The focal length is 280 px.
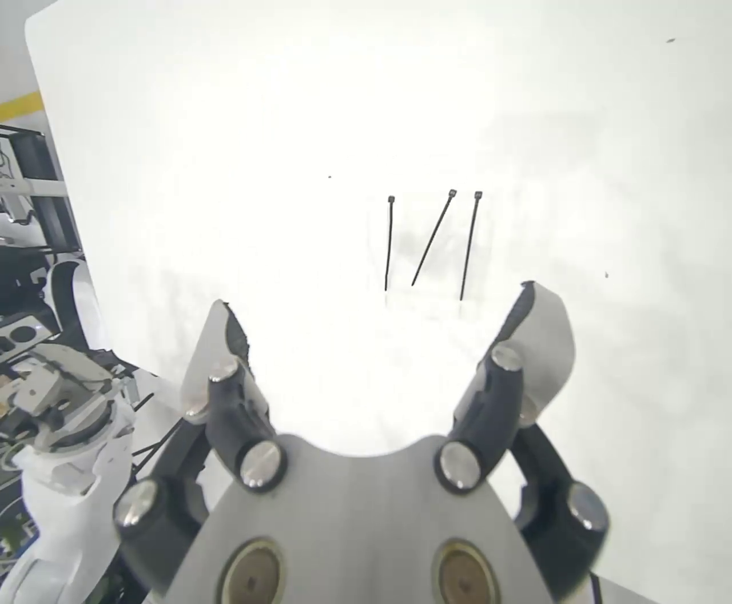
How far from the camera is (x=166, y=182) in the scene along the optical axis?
0.348 m

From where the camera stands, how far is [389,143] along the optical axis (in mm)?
223

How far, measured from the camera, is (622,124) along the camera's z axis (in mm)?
166

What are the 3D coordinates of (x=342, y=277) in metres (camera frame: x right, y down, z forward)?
(-0.029, -0.012, 0.279)

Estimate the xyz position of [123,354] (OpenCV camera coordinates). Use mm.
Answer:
(-534, 142, 543)

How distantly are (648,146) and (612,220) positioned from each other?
47mm

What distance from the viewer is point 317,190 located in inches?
10.36

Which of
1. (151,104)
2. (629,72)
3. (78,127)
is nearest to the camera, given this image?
(629,72)

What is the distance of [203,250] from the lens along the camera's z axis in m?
0.355

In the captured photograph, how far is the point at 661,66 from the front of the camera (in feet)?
0.500

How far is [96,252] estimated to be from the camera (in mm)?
472

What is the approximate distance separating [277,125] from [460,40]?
0.176m

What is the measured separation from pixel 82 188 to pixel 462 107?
2.029 ft

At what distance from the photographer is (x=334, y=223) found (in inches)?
10.46

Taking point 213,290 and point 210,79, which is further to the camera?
point 213,290

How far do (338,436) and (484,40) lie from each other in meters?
0.425

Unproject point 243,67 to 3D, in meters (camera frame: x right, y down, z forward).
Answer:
(-0.129, -0.224, 0.257)

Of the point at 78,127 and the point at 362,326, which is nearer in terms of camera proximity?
the point at 362,326

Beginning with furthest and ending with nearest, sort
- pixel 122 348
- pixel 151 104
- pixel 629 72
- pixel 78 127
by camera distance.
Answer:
pixel 122 348, pixel 78 127, pixel 151 104, pixel 629 72

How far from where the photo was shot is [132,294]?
0.462 metres

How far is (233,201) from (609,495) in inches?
19.25

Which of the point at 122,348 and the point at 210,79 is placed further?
the point at 122,348

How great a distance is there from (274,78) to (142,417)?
125.41 inches
